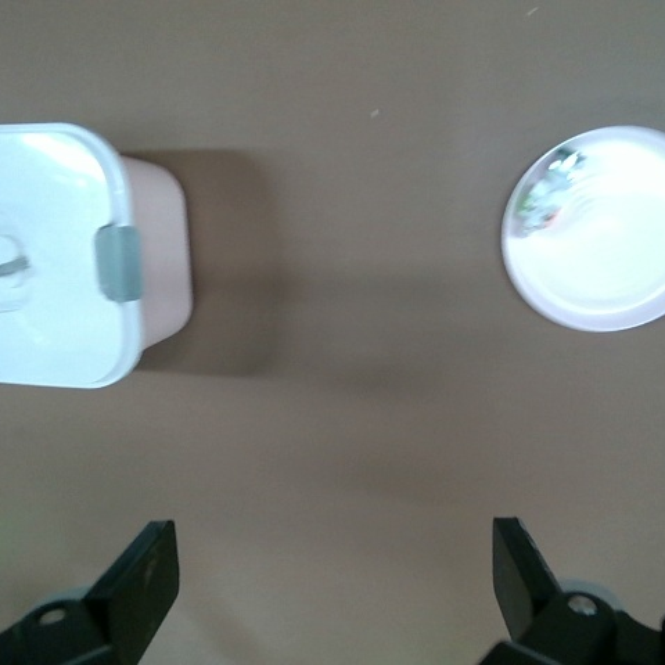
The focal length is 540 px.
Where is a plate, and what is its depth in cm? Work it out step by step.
Location: (614, 218)
Edge pixels: (613, 126), (613, 330)
Span in the image = 330 − 126 = 204 px
Real span ≈ 18.6 cm
Depth = focal length × real span / span in the image = 540 × 18.6 / 204 = 49.2 cm
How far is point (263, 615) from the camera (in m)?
0.700
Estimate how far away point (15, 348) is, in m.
0.516
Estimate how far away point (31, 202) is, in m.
0.475
